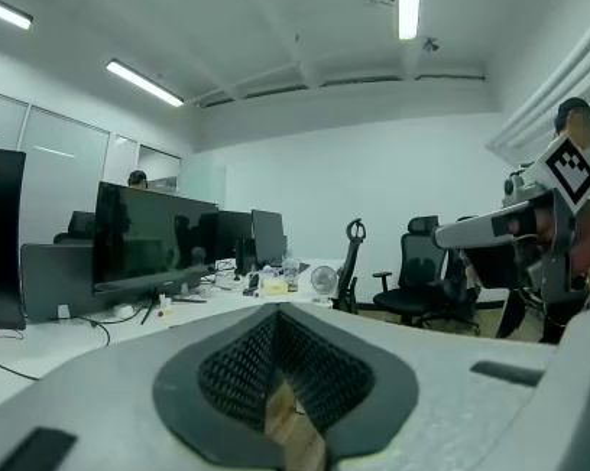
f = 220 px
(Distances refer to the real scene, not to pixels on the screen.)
**How distant is the point at column 339, row 98 from the point at column 349, row 107?**
0.24 meters

**I wonder if the point at column 194, row 126 is further away from the camera than the point at column 279, row 51.**
yes

**the depth at the point at column 339, row 98?**
3.00 meters

